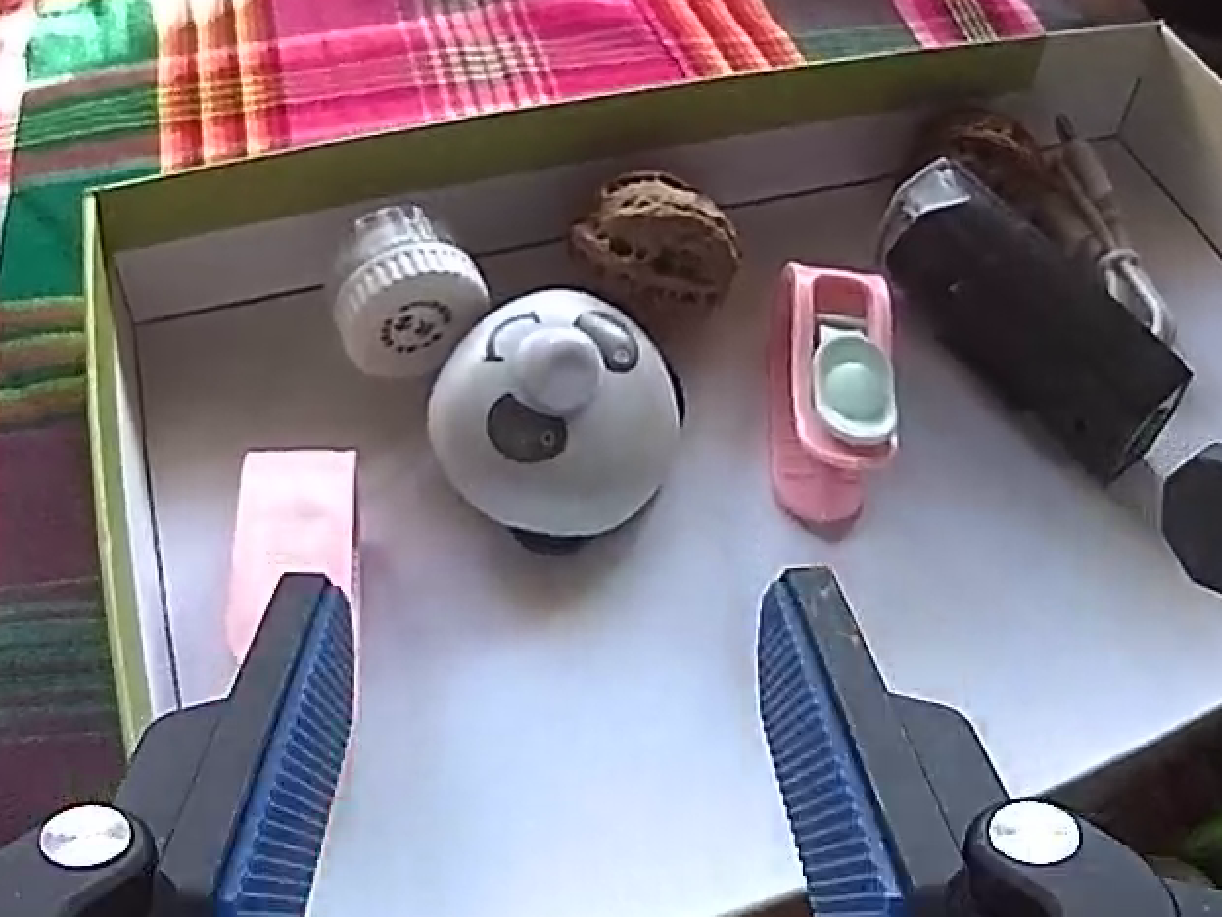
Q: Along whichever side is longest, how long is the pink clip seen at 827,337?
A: 2 in
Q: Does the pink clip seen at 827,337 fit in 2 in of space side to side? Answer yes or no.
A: yes
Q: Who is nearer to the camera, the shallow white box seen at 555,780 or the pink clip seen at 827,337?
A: the shallow white box
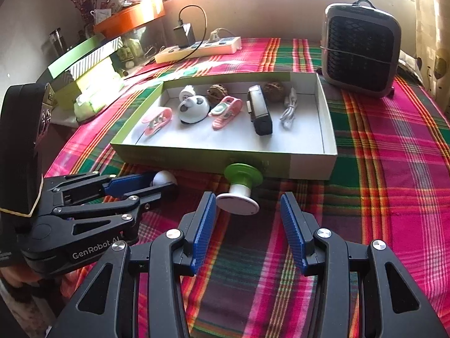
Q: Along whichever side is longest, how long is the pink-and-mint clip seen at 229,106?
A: 2 in
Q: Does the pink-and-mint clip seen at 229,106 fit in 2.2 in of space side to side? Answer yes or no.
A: yes
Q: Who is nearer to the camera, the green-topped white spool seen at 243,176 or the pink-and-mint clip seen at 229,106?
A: the green-topped white spool
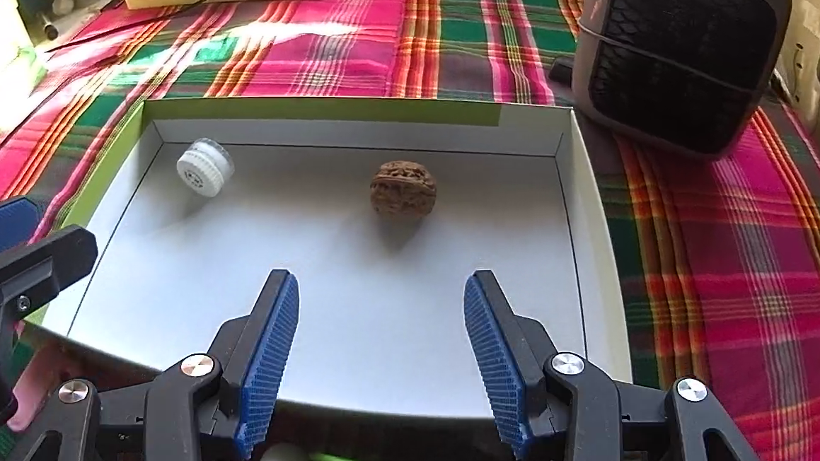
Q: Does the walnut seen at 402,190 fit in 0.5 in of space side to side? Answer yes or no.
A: no
